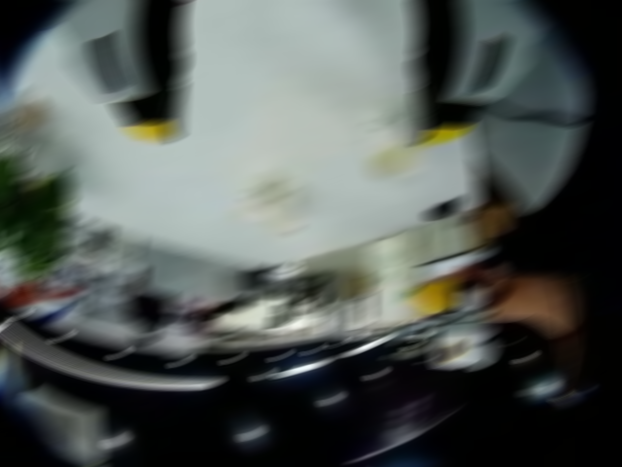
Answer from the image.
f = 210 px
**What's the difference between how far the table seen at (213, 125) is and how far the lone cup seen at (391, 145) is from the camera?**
Approximately 6.9 centimeters.

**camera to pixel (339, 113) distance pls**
25.5 centimeters or so.

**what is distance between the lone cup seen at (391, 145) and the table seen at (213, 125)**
It's about 25.6 centimeters.

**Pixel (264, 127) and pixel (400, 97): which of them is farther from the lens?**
Probably pixel (264, 127).

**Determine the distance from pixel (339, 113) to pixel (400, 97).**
It's about 9.1 centimeters.

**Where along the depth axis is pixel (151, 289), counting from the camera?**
Maybe 85.2 centimeters.

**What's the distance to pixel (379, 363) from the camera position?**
416.0 centimeters, roughly.

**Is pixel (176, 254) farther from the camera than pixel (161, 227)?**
yes

